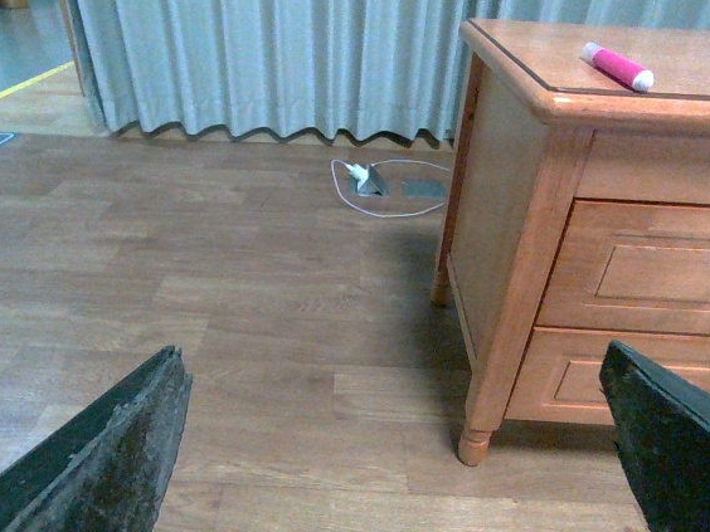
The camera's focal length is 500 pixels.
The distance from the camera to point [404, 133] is 179cm.
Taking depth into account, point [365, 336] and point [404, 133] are 107cm apart.
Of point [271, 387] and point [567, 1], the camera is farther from point [567, 1].
